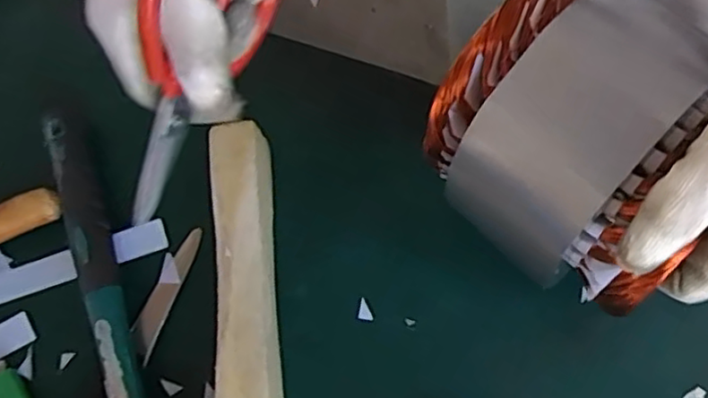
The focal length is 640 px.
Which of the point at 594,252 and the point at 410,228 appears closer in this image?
the point at 594,252

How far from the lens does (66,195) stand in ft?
1.425

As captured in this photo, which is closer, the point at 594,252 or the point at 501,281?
the point at 594,252

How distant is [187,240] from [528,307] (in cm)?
22.4

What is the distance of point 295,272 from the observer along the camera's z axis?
0.410 meters

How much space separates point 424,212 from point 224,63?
0.558ft

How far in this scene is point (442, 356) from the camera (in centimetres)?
38.3

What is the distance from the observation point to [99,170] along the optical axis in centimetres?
46.2

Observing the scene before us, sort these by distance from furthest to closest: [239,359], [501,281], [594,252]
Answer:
[501,281] > [239,359] > [594,252]

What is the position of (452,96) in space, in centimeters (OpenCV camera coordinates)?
(4.9, -5.0, 31.3)

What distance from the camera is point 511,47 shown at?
29.9 cm

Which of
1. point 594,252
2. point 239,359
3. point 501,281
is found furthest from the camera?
point 501,281

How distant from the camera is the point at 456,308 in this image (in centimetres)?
39.2

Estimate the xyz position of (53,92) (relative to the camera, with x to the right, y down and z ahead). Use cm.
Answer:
(-21.2, -7.5, 49.8)

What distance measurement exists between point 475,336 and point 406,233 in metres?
0.079

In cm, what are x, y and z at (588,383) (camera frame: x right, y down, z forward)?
(14.2, 11.2, 36.6)

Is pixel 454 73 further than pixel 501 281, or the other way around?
pixel 501 281

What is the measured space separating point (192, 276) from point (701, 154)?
31.1 centimetres

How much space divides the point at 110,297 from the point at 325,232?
0.132 metres

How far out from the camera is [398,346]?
0.388 m

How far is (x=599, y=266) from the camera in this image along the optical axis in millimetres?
294

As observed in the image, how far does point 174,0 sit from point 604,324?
29.8cm

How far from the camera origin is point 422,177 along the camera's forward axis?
42.3 centimetres
